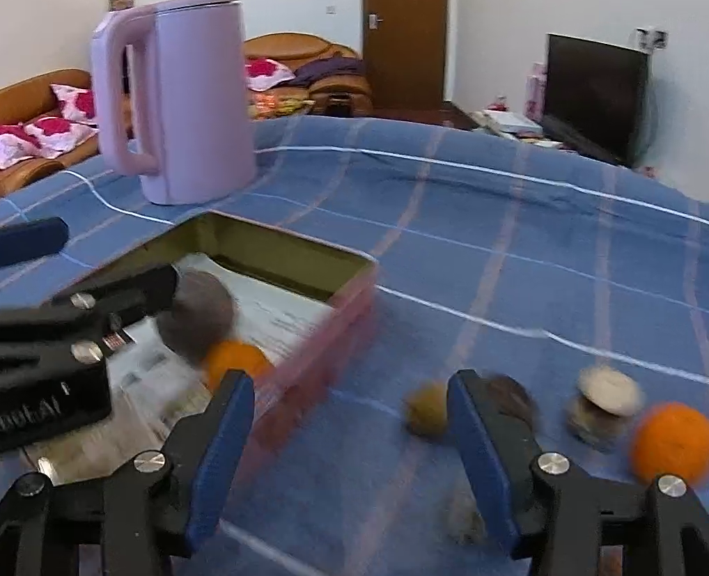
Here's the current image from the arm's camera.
more distant of point [533, 60] / point [584, 61]: point [533, 60]
more distant of point [67, 180] / point [281, 405]: point [67, 180]
more distant of point [32, 5] / point [169, 444]: point [32, 5]
point [114, 104] camera depth: 12.1 inches
distance point [67, 180] to point [584, 61]: 72.5 inches
range point [32, 5] to point [533, 60]: 145.5 inches
